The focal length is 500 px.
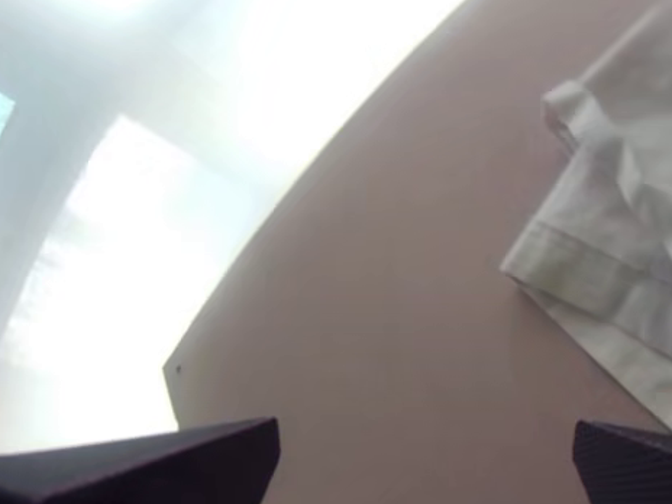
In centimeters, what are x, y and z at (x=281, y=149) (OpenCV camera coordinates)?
(-6.2, -11.4, 55.1)

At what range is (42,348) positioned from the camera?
53.7 centimetres

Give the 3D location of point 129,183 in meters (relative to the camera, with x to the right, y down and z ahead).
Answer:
(-0.221, -0.076, 0.499)

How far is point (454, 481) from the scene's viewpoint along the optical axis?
0.675 ft

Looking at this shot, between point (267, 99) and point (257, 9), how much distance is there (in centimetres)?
9.9

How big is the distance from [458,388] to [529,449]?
4.8 cm

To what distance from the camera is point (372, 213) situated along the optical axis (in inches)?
12.91

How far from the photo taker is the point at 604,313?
0.191 m

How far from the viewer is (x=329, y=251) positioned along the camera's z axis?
1.123 feet

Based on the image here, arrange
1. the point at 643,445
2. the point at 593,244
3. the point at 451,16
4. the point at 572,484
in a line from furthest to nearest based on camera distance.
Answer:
the point at 451,16, the point at 593,244, the point at 572,484, the point at 643,445

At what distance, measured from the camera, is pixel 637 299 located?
0.599ft

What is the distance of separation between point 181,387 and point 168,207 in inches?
8.23

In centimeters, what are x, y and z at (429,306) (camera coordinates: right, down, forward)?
(5.0, 2.9, 26.1)

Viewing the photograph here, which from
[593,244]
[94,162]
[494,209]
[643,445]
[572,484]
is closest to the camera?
[643,445]

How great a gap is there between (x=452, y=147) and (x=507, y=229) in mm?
80

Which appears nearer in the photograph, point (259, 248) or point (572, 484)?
point (572, 484)

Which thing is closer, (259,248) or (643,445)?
(643,445)

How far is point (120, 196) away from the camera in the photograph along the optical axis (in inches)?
19.72

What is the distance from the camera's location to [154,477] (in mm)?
63

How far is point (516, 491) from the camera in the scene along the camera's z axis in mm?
183

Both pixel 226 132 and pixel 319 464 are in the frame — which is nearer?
pixel 319 464

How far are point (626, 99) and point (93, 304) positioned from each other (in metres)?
0.562

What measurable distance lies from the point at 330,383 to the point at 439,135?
17.2 cm
